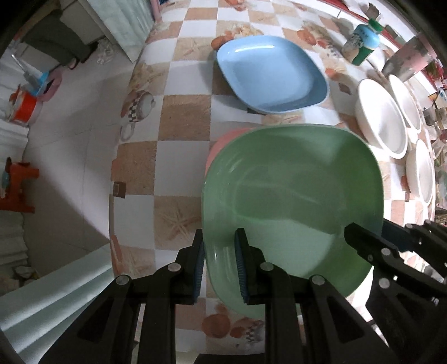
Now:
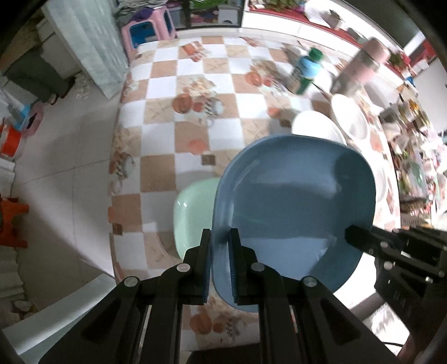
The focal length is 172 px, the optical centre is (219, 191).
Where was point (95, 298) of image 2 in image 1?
[95, 270]
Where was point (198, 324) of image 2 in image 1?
[213, 326]
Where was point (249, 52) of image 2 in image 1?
[298, 13]
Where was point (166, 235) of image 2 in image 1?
[188, 202]
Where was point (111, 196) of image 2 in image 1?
[117, 145]
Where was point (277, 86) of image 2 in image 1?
[332, 50]
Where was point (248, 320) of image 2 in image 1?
hidden
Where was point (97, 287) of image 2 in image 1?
[100, 258]
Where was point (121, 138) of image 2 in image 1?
[141, 76]
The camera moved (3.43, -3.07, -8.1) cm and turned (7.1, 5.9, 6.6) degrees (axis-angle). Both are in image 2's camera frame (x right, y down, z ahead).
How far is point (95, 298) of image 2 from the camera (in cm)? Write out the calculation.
Same point in image 1: (95, 270)
Lens distortion: too large to triangulate
Depth by eye ≈ 50.4 cm
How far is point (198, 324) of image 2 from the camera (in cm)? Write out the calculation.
Same point in image 1: (213, 326)
Lens distortion: too large to triangulate
Depth by eye ≈ 24.4 cm
